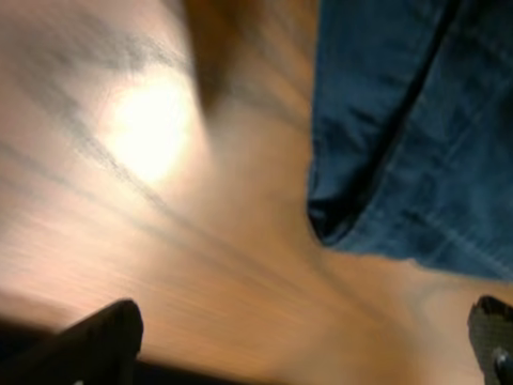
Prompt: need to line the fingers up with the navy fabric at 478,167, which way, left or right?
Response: right

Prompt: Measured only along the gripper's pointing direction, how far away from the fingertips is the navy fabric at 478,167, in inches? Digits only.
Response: 2.5

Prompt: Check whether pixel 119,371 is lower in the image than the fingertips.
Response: yes

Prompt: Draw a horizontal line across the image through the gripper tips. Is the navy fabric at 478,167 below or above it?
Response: above

